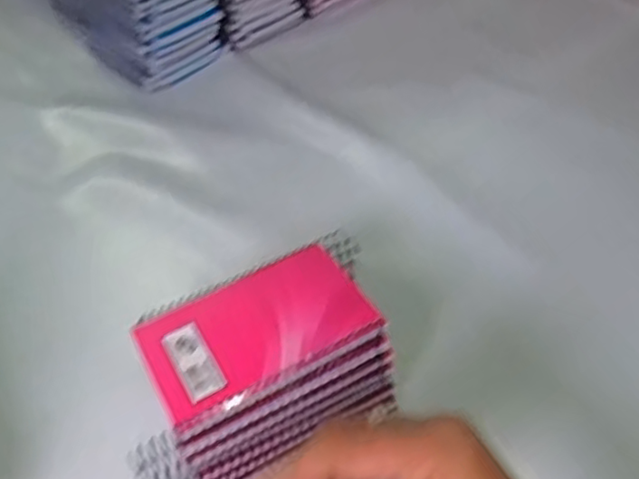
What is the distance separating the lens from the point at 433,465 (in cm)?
20.4

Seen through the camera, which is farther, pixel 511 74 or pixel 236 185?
pixel 511 74

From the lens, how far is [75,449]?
419 mm

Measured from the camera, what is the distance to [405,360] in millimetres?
460

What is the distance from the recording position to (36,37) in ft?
2.621

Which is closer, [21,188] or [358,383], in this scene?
[358,383]

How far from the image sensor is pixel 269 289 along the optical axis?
0.396 metres

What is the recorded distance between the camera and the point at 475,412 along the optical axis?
16.92 inches

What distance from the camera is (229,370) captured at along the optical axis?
362 millimetres

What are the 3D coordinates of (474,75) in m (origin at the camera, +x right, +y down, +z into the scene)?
(0.167, -0.176, 0.699)

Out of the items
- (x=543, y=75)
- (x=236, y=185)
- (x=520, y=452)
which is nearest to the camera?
(x=520, y=452)

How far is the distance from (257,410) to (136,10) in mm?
450

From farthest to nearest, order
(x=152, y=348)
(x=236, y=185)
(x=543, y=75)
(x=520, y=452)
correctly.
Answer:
(x=543, y=75)
(x=236, y=185)
(x=520, y=452)
(x=152, y=348)

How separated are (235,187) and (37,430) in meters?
0.260

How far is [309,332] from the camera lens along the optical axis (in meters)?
0.373

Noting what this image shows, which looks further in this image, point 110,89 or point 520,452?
point 110,89

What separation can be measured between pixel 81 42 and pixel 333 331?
0.576 meters

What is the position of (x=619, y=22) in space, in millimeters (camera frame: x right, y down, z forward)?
(365, -265, 792)

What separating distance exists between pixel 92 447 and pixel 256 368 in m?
0.141

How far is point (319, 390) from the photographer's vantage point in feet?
1.220

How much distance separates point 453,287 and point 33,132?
44.9cm

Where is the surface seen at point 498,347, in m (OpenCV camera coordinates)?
(0.124, 0.075, 0.451)

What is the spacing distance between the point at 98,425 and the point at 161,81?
0.393 m
